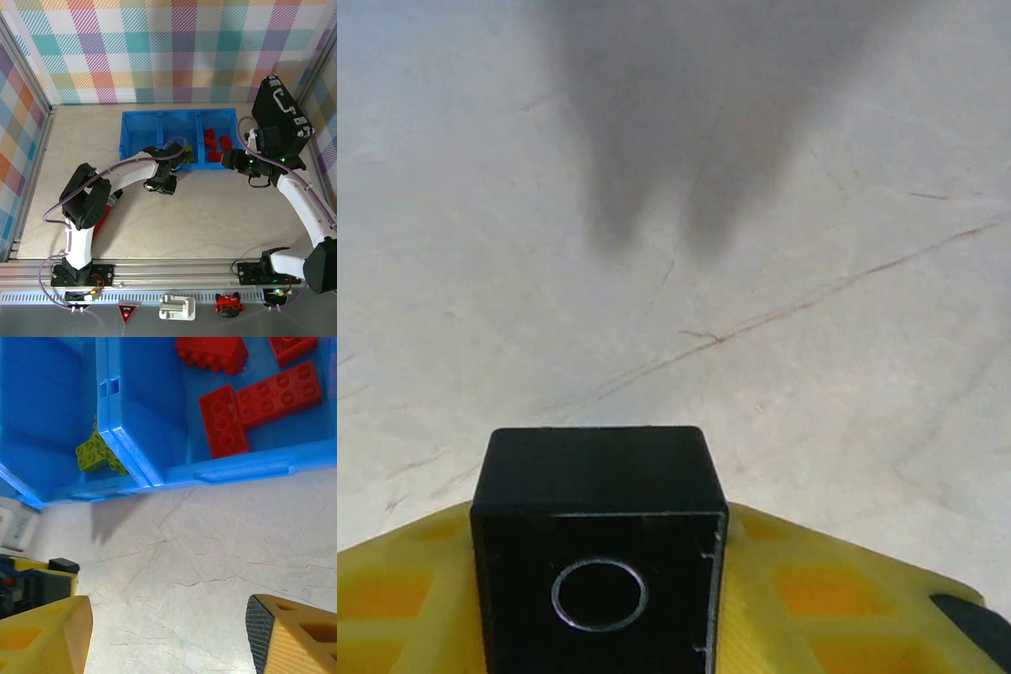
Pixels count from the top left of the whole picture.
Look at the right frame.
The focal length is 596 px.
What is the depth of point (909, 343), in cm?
11.3
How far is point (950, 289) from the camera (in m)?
0.11
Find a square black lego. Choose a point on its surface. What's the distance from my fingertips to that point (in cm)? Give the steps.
Where the fingertips would meet: pixel (599, 537), depth ~ 9.3 cm
Square black lego: pixel (599, 553), depth ~ 7.3 cm
Forward = object depth - fingertip depth = 7.3 - 9.3 = -2.0 cm
Right of the fingertips ~ 0.0 cm
Down from the fingertips ~ -0.5 cm
Total distance = sqrt(forward**2 + right**2 + down**2) = sqrt((-2.0)**2 + 0.0**2 + (-0.5)**2) = 2.1 cm
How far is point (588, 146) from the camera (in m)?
0.10
